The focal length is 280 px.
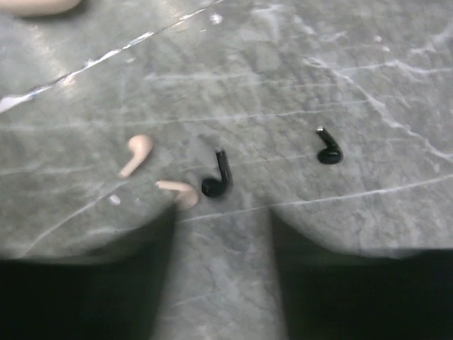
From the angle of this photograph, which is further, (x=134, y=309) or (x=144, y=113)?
(x=144, y=113)

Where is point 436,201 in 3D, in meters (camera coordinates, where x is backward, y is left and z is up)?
(-0.262, -0.194, -0.031)

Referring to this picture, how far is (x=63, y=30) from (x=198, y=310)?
0.234m

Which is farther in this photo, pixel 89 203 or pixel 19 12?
pixel 89 203

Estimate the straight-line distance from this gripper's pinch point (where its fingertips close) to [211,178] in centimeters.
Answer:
6.3

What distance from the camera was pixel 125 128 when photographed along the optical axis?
7.41 inches

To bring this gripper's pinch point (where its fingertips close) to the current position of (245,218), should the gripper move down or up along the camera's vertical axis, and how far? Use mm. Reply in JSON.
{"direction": "down", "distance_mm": 23}

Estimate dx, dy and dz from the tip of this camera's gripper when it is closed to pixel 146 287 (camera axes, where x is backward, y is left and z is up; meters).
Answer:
(0.048, 0.026, -0.025)

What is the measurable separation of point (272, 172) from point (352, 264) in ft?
0.518

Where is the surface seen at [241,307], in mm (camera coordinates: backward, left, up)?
(-252, -9, -127)

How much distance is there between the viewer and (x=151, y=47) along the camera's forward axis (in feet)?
0.581

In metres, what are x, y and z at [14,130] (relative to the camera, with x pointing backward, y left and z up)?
(-0.175, 0.138, 0.024)

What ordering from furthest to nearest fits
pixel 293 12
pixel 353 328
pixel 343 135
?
1. pixel 343 135
2. pixel 293 12
3. pixel 353 328

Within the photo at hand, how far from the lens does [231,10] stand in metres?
0.180

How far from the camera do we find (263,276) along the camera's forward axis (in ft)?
0.810

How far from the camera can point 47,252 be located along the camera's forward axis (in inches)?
7.95

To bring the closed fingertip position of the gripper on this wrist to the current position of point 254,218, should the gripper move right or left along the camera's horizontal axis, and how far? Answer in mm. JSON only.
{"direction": "right", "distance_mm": 24}

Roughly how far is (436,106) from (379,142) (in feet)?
0.187

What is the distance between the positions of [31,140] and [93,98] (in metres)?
0.048

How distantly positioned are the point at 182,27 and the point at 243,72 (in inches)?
1.92

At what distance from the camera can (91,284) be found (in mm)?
62

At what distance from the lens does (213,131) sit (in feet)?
0.658

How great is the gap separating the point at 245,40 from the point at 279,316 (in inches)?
9.57

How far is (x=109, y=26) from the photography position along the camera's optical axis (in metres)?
0.169

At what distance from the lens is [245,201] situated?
0.222 metres

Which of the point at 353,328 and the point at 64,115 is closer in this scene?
the point at 353,328

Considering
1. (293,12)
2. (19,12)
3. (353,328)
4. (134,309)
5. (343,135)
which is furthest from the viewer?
(343,135)
